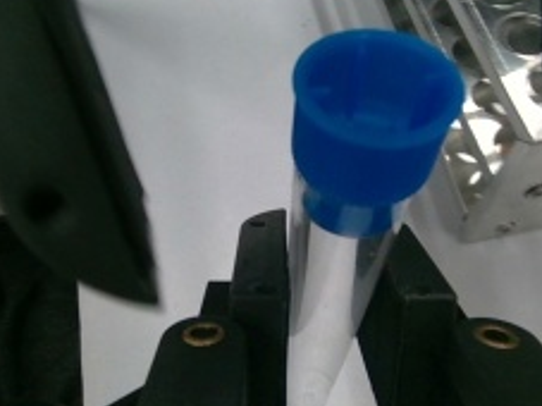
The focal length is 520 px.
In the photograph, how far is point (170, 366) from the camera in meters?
0.061

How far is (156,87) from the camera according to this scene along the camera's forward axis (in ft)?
0.887

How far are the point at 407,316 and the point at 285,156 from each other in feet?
0.590

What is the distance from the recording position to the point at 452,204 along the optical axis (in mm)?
228

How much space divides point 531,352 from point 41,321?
0.317 metres

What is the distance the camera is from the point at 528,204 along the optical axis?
7.70 inches

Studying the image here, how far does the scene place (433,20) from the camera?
0.684 ft

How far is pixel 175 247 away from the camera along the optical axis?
22.8cm

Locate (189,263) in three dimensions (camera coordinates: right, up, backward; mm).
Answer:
(-35, -26, -224)

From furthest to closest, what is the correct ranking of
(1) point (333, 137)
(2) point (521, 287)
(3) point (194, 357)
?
1. (2) point (521, 287)
2. (3) point (194, 357)
3. (1) point (333, 137)

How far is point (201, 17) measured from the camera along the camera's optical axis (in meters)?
0.291

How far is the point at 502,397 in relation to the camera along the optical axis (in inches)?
2.15

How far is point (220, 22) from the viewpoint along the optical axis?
11.35 inches

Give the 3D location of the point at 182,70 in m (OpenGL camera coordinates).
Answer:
(-0.047, 0.070, -0.275)

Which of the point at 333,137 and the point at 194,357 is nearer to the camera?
the point at 333,137

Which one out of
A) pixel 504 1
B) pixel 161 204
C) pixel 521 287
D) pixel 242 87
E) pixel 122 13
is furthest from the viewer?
pixel 122 13

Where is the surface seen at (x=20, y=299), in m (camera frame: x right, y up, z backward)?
(-0.160, -0.062, -0.328)

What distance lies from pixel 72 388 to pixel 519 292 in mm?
249

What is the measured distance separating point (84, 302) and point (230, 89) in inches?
4.93

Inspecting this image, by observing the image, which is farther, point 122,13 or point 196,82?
point 122,13

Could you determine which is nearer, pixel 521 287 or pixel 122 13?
pixel 521 287

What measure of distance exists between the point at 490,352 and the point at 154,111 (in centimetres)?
22.8

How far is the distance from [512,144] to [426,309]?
0.372 ft
